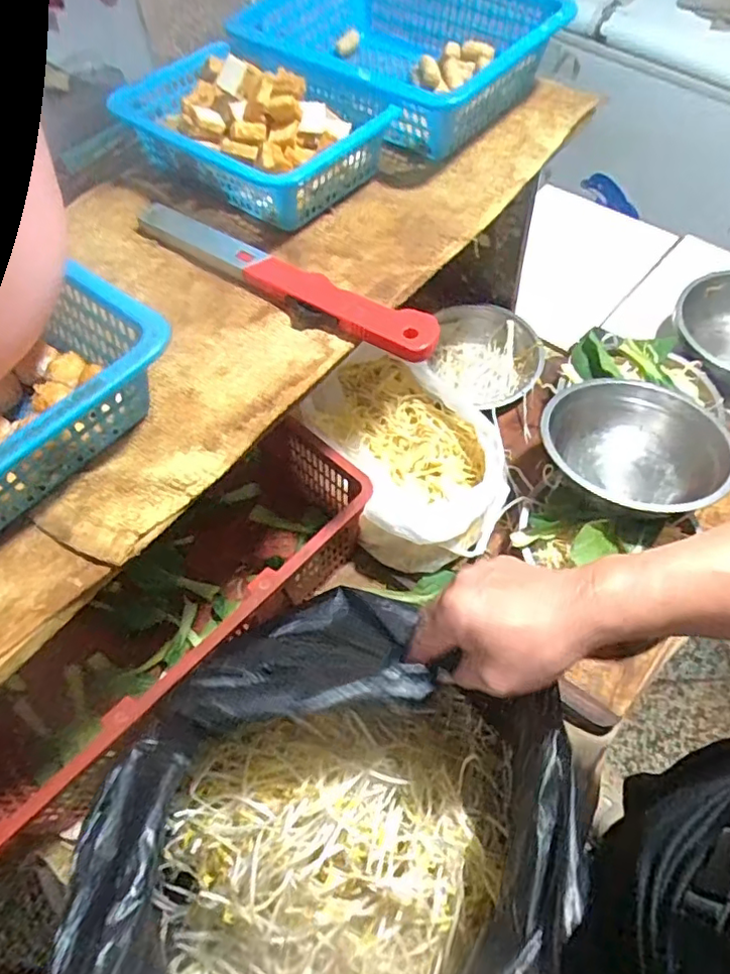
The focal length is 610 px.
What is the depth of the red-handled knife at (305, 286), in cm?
47.4
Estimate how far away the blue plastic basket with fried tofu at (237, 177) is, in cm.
54.6
